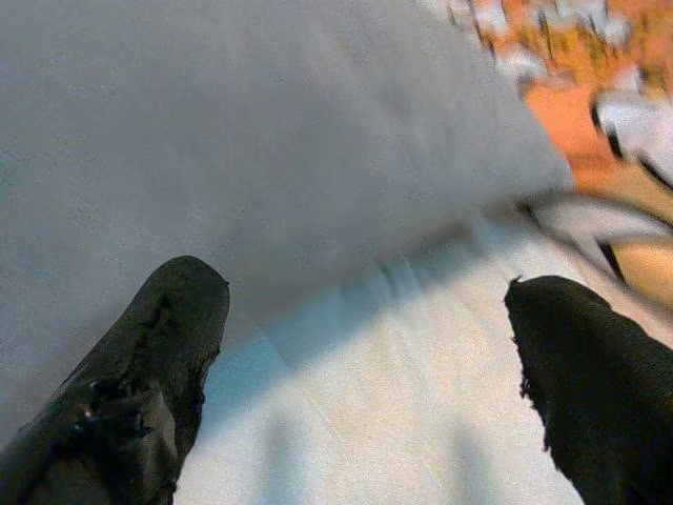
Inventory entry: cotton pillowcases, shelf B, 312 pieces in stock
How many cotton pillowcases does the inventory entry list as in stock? The entry lists 312 pieces in stock.
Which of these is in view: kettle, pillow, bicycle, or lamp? Pillow
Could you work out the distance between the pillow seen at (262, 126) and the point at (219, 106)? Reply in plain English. ~1.5 cm
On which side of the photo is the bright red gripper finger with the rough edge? The gripper fingers are black, not red.
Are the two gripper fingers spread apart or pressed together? The two gripper fingers are spread apart.
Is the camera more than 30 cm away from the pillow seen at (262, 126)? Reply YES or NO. NO.
